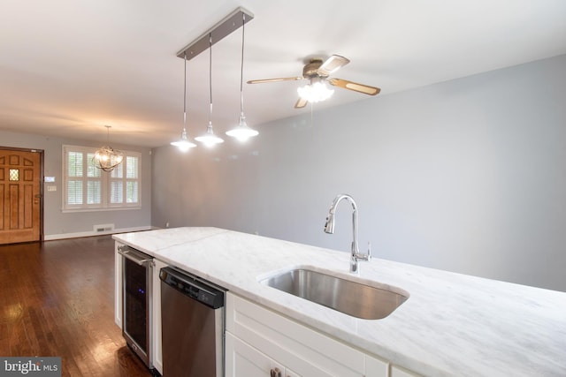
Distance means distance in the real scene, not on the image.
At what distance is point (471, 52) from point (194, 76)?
2.60 meters

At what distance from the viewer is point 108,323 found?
2545 mm

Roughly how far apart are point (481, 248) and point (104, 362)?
354 centimetres

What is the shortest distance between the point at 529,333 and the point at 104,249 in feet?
20.8

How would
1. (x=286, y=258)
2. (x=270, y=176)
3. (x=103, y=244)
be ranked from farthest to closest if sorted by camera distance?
(x=103, y=244) > (x=270, y=176) > (x=286, y=258)

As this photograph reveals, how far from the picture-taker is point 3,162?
18.0 feet

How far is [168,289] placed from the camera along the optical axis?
1.58 metres

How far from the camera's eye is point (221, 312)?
1288 millimetres

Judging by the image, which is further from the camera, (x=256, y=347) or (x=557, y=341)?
(x=256, y=347)

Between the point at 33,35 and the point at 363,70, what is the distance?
9.14ft

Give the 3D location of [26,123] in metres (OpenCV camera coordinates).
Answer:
(-4.61, -1.18, 4.75)

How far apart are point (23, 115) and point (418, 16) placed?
5.60 metres

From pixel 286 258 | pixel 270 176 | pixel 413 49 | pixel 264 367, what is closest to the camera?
pixel 264 367

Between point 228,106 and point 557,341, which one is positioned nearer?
point 557,341

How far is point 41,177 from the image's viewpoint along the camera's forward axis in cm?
597

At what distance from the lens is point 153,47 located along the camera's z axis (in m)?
2.18

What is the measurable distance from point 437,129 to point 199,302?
2.99m

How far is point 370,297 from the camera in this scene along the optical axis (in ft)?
4.33

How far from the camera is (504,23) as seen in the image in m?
1.89

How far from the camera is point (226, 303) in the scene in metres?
1.27

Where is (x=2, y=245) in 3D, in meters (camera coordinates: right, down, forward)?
(-5.89, 1.19, 5.53)

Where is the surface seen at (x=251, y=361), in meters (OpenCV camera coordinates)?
(-0.14, 0.76, 1.16)
